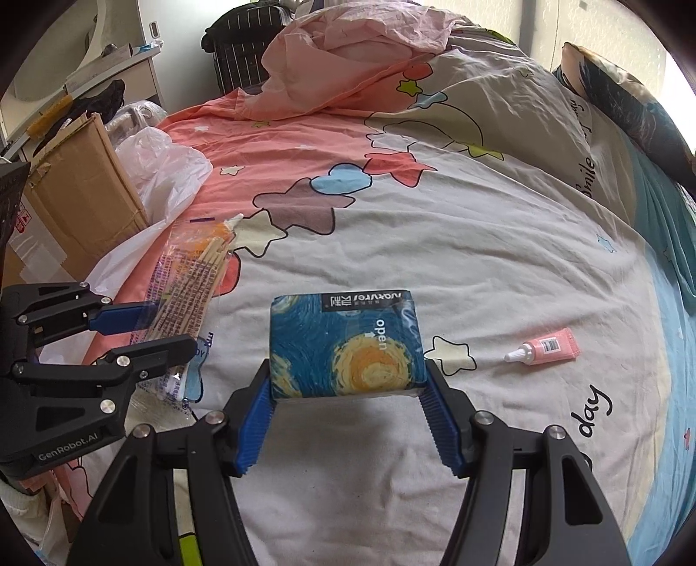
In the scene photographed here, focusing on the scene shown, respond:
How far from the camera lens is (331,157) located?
274 mm

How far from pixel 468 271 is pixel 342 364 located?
13.2 centimetres

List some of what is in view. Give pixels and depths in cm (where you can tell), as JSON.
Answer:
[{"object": "pink tube", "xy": [544, 348], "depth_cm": 13.7}, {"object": "blue starry-night tissue pack", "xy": [346, 344], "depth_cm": 10.4}, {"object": "dark pillow", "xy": [631, 100]}]

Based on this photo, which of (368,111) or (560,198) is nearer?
(560,198)

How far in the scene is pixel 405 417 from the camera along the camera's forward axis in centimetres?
13.2

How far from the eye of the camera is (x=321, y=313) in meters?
0.110

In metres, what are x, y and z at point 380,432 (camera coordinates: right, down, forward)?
(0.017, 0.071, 0.129)

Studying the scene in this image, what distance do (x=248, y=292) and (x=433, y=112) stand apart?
0.346 meters

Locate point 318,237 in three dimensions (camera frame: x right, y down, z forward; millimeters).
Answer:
(-24, -47, 208)

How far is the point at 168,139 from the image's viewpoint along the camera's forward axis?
0.290m

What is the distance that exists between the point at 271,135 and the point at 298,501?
0.409m

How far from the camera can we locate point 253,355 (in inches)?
6.16

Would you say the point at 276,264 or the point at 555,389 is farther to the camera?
the point at 276,264

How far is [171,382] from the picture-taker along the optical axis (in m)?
0.128

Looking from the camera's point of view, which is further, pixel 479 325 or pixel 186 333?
pixel 479 325

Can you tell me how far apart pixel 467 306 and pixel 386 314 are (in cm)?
8.8

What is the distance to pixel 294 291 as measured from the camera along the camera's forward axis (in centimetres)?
18.1

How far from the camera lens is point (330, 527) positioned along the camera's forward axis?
0.332 ft
